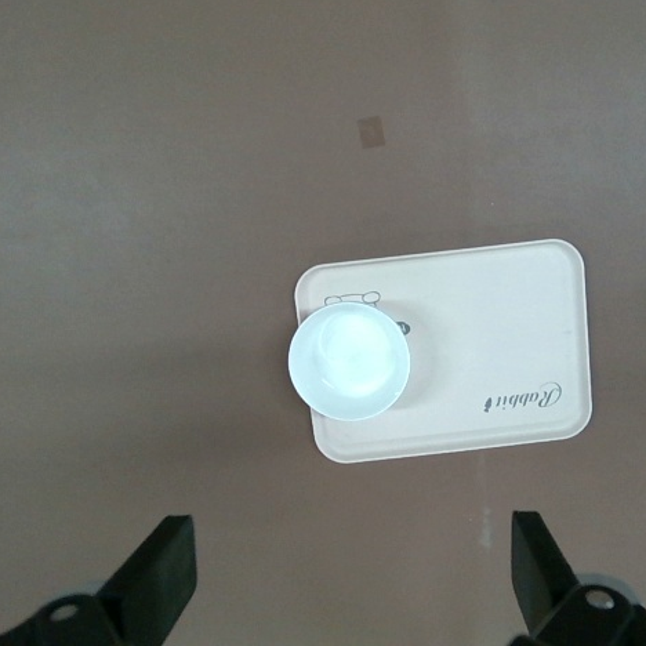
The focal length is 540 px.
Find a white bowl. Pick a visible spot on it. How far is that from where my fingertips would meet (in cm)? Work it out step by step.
Where the fingertips would meet: at (355, 523), depth ≈ 16.4 cm
White bowl: at (349, 352), depth ≈ 56.3 cm
Ahead = object depth − fingertip depth = 56.3 − 16.4 = 39.9 cm
Right of the fingertips ≈ -3.1 cm
Down from the fingertips ≈ -2.9 cm
Total distance = √(ahead² + right² + down²) = √(39.9² + (-3.1)² + (-2.9)²) = 40.1 cm
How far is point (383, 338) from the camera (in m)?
0.55
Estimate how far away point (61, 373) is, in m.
0.58
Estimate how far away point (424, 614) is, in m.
0.63
